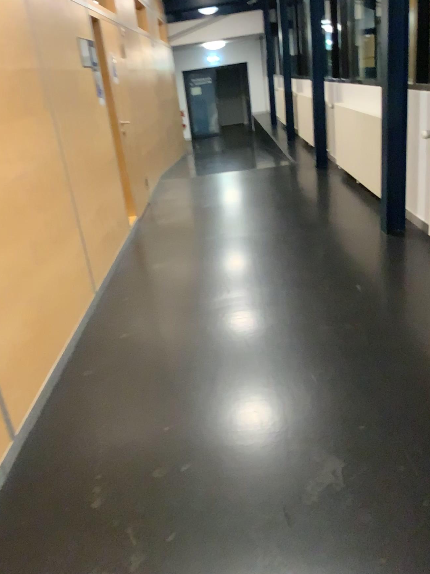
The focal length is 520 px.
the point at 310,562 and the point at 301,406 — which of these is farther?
the point at 301,406

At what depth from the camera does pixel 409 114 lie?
418 cm

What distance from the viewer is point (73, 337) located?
3227mm

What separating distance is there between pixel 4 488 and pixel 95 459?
1.20 ft

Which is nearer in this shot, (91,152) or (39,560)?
(39,560)

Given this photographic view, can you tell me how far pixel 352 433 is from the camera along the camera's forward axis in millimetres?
2118

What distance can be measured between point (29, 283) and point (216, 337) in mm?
1084

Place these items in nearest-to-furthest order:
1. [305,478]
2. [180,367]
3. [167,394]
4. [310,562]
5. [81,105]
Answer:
[310,562], [305,478], [167,394], [180,367], [81,105]

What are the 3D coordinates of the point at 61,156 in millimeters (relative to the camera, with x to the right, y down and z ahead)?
(-996, -840, 3385)

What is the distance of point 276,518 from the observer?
177cm

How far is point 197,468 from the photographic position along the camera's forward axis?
2.04 meters

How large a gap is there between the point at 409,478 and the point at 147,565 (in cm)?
94

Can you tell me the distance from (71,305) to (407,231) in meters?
2.72

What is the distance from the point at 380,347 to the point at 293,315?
620mm

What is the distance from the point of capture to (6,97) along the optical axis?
2.57m

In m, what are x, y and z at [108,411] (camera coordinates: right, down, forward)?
(-0.51, 0.59, 2.47)

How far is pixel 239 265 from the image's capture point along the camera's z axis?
4114 millimetres

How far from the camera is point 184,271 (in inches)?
164

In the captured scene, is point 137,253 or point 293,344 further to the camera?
point 137,253

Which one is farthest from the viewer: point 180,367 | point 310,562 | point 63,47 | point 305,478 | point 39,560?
point 63,47

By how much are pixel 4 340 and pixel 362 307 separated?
201cm

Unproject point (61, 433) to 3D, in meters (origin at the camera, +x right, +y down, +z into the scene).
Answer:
(-0.69, 0.66, 2.35)

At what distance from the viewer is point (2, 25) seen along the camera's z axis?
8.55 feet
